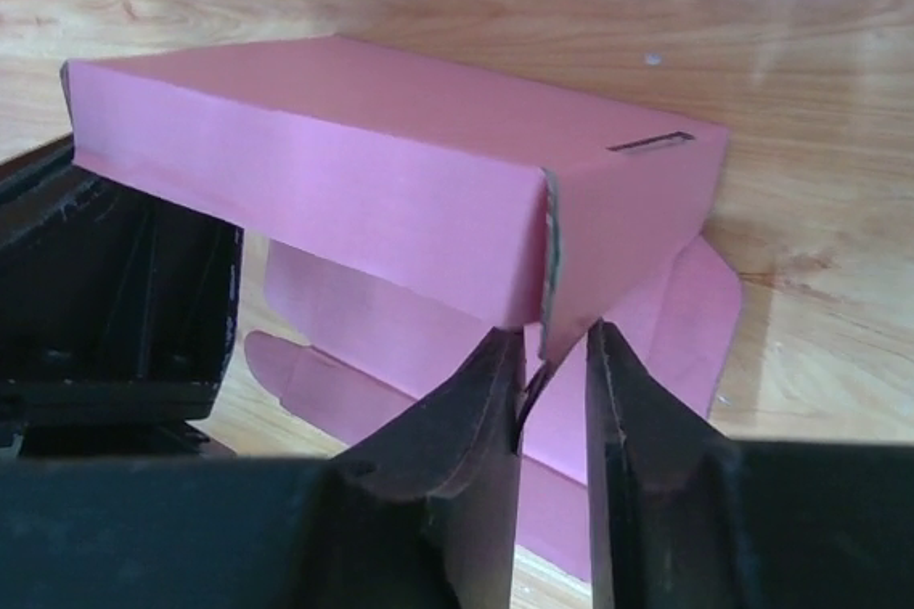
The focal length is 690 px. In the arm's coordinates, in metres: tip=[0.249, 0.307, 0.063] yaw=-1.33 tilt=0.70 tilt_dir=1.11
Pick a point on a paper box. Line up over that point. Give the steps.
Paper box: at (471, 198)
Where the gripper would land: (628, 258)
Gap right in the picture ≈ 0.006 m, after correcting for the viewing angle (in raw pixels, the point is left of the landing spot)
Gap up in the picture ≈ 0.042 m
Picture right, in the arm's axes = (cos(yaw), sin(yaw)) = (cos(-1.33), sin(-1.33)) = (0.238, -0.971)
Picture up, in the arm's axes = (-sin(yaw), cos(yaw)) = (0.971, 0.238)
Move = gap right × picture right + gap up × picture up = 0.006 × (0.238, -0.971) + 0.042 × (0.971, 0.238) = (0.042, 0.004) m
New position = tip + move = (0.249, 0.307) + (0.042, 0.004) = (0.291, 0.311) m
Distance to move = √(0.042² + 0.004²) = 0.042 m
Lined up before moving (within 0.02 m)? 0.042 ≥ 0.02, so no
